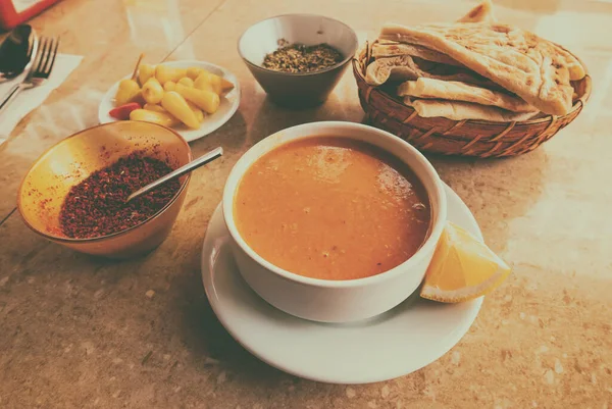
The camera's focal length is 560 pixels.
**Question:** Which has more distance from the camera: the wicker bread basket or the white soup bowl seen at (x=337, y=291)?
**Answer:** For the white soup bowl seen at (x=337, y=291) versus the wicker bread basket, the deeper object is the wicker bread basket.

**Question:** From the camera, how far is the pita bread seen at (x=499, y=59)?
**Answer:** From where the picture was taken, the pita bread seen at (x=499, y=59) is about 42.8 cm away.

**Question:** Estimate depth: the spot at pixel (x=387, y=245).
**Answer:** The distance between the lens and the spot at pixel (x=387, y=245) is 33.1 cm.

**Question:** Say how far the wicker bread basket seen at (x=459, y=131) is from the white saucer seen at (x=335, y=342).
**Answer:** The wicker bread basket seen at (x=459, y=131) and the white saucer seen at (x=335, y=342) sit about 19.1 cm from each other.

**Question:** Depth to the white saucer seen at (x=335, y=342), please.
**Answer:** The white saucer seen at (x=335, y=342) is at a depth of 31.8 cm.

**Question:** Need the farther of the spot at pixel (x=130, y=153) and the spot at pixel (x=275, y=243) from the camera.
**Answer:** Between the spot at pixel (x=130, y=153) and the spot at pixel (x=275, y=243), the object deeper in the scene is the spot at pixel (x=130, y=153).

